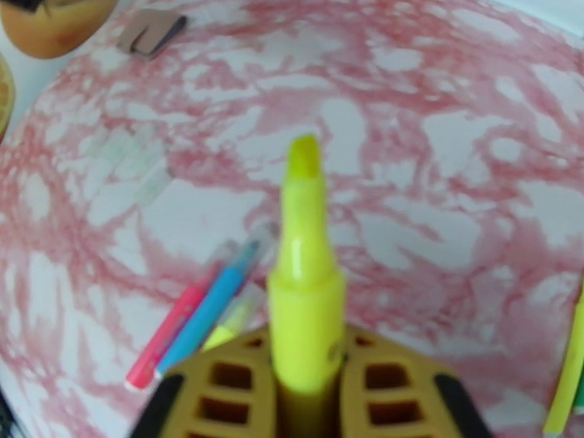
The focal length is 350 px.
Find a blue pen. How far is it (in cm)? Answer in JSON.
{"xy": [229, 281], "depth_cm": 21.6}
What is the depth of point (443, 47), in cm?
31.7
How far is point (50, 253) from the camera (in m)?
0.26
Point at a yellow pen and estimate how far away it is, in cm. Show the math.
Position in the image: (306, 282)
Edge pixels: (267, 286), (344, 286)
Size in pixels = 344 - 267 = 77 px
True size ≈ 1.4 cm
Distance from the camera = focal length · true size / size in pixels = 350 · 1.4 / 77 = 6.4 cm
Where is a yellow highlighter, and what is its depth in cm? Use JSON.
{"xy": [243, 308], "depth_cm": 20.6}
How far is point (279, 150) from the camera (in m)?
0.28
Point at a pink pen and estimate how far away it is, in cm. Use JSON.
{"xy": [139, 377], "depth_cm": 18.4}
